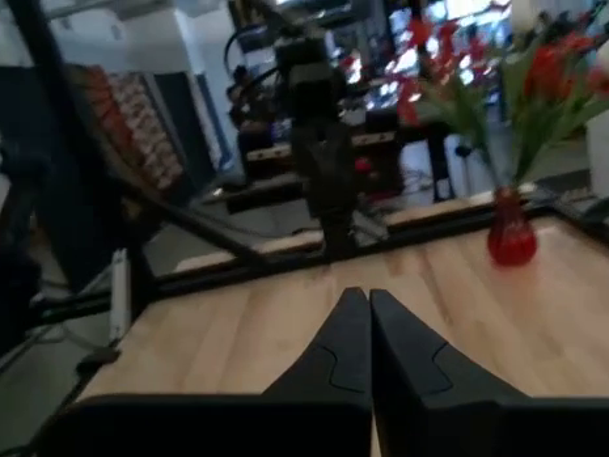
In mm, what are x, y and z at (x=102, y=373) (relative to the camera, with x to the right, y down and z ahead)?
(-277, 200, 596)

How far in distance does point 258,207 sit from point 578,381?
36.43 inches

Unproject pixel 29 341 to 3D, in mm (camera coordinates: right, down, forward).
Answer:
(-1799, 738, 2863)

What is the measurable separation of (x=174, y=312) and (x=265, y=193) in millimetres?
521

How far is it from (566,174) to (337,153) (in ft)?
10.678

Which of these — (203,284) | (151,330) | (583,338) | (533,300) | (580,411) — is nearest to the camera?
(580,411)

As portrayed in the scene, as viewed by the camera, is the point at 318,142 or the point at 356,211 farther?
the point at 356,211

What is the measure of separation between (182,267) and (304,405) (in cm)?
85.0

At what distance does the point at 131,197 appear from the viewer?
71.7 cm

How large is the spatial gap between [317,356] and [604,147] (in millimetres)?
3094

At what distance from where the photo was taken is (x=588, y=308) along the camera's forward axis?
1.489 feet

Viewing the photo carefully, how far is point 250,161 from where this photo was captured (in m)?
0.506

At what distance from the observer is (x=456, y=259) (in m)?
0.636

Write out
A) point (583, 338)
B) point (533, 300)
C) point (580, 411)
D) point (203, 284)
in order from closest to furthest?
1. point (580, 411)
2. point (583, 338)
3. point (533, 300)
4. point (203, 284)

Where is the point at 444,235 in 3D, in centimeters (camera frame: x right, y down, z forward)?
(24.1, 1.1, 72.3)

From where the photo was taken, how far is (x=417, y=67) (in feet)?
1.942

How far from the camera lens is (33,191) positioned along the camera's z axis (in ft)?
2.621

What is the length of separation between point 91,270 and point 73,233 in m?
0.302

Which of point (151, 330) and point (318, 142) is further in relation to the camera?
point (151, 330)

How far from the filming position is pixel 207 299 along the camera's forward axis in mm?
739

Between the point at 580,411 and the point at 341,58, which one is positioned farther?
the point at 341,58

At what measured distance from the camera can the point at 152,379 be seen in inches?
21.66

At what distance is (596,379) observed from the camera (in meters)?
0.364
